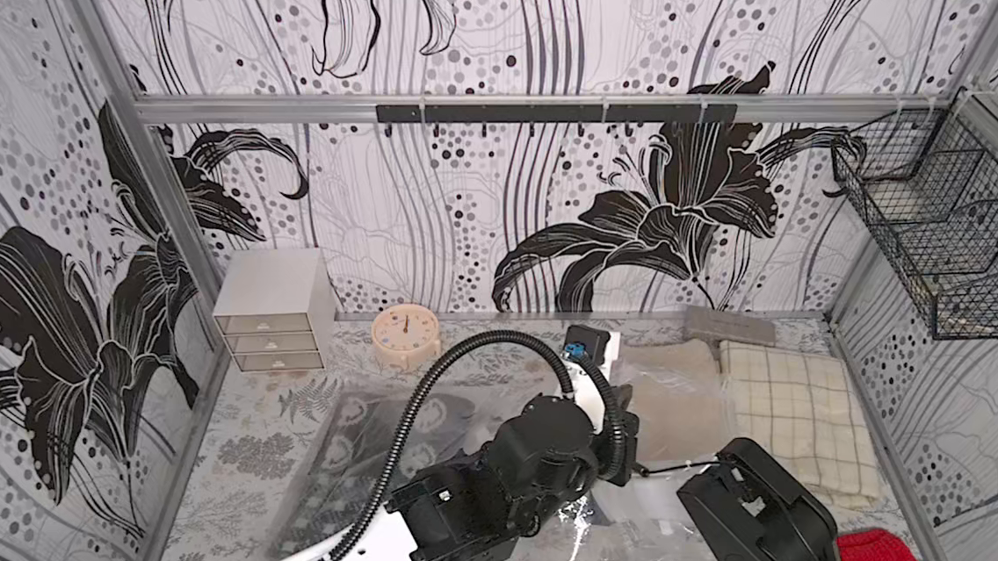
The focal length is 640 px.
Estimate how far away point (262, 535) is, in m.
0.953
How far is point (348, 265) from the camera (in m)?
1.182
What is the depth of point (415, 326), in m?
1.187
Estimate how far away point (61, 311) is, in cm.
80.4
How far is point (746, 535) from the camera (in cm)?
55.9
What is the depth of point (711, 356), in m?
1.115
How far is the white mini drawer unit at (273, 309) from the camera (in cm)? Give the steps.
True size ~ 21.8 cm
Opposite edges: (273, 248), (273, 370)
Apparent size = 370 - 248 = 122 px
Depth = focal length * true size / apparent size = 640 * 21.8 / 122 = 114.4 cm
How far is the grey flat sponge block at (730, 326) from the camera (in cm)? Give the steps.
True size ~ 17.2 cm
Opposite edges: (684, 321), (775, 330)
Apparent size = sqrt((775 - 684)**2 + (330 - 321)**2) = 91 px
Depth = focal length * true size / apparent size = 640 * 17.2 / 91 = 121.0 cm
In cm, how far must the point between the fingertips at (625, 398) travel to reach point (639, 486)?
9.8
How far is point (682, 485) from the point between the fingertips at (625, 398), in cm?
10.7
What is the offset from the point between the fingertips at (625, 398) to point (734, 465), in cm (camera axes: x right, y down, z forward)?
9.8, 6.4, -4.2
